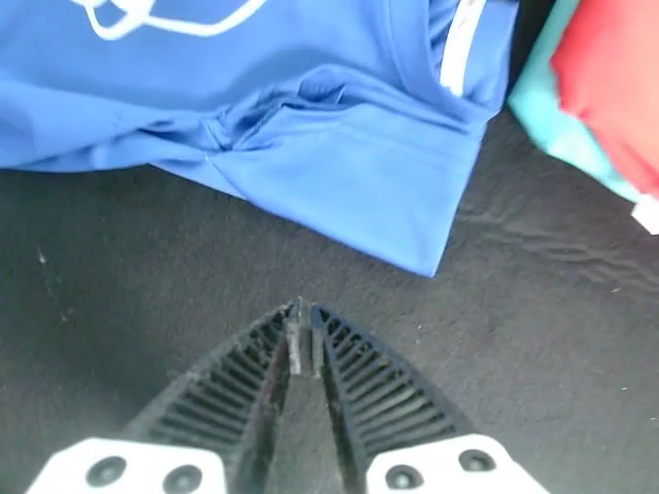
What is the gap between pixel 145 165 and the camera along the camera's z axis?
257 mm

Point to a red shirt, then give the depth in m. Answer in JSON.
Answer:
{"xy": [618, 82], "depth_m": 0.214}

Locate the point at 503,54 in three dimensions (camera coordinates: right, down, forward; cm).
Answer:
(9.3, -9.7, 24.4)

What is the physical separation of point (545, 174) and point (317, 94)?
5.39 inches

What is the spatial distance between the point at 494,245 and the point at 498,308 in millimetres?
38

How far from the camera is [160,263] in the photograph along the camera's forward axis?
265mm

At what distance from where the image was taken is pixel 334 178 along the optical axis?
0.853 feet

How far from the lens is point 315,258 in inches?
10.61

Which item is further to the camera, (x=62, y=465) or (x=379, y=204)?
(x=379, y=204)

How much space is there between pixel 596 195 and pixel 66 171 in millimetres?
298

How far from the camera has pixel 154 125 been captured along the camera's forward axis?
24.5cm

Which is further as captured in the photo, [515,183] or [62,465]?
[515,183]

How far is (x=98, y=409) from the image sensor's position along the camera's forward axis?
0.277 meters

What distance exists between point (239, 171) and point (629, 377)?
269 millimetres

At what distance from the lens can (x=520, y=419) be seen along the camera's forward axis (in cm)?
29.2

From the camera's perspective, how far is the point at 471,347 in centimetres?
28.3

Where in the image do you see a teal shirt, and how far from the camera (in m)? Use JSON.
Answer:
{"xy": [541, 113], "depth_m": 0.241}

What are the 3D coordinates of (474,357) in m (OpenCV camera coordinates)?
(0.091, 0.072, 0.284)
